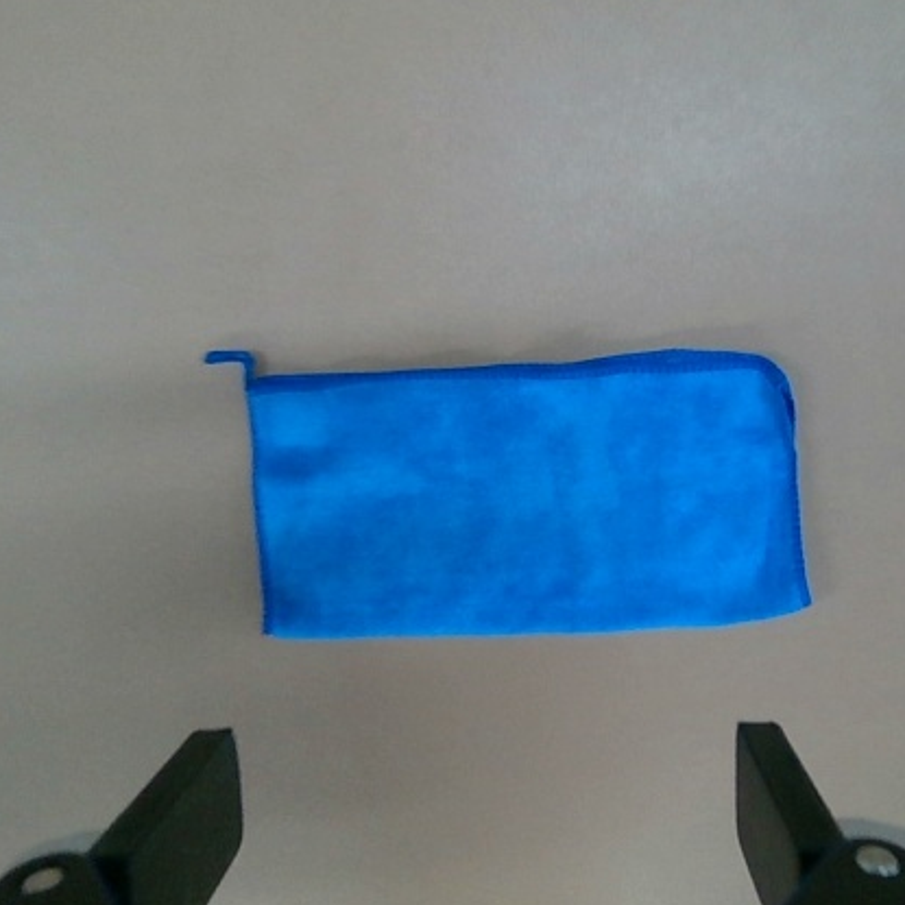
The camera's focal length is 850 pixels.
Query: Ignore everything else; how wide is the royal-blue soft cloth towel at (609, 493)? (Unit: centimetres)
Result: ~14.9 cm
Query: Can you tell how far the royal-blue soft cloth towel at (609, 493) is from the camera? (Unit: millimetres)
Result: ~449 mm
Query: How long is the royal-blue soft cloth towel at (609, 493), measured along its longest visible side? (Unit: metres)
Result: ~0.290 m
